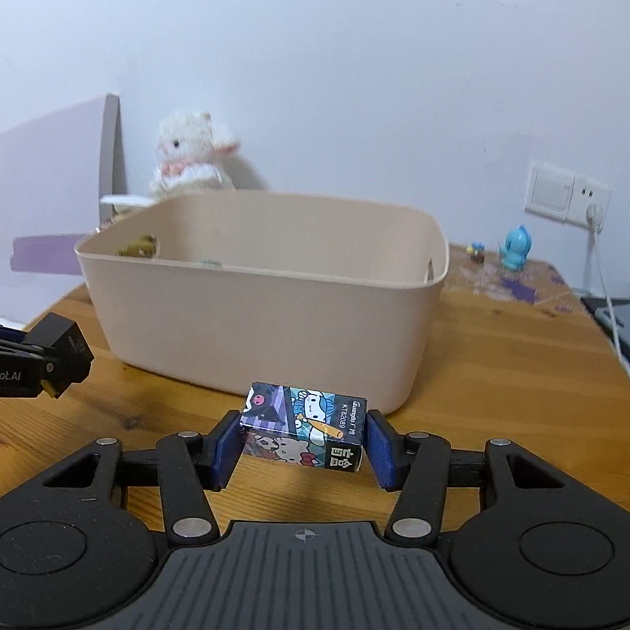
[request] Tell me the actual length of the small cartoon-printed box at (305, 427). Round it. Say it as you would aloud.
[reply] Four centimetres.
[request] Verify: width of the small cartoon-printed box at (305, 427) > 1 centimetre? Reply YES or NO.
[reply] YES.
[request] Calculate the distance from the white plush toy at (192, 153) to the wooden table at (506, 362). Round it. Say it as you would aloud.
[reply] Fifty-four centimetres.
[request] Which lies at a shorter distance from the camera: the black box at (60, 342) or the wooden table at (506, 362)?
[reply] The black box.
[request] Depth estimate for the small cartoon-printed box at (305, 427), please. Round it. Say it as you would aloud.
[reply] Thirteen centimetres.
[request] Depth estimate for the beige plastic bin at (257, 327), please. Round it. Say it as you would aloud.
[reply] Twenty-four centimetres.
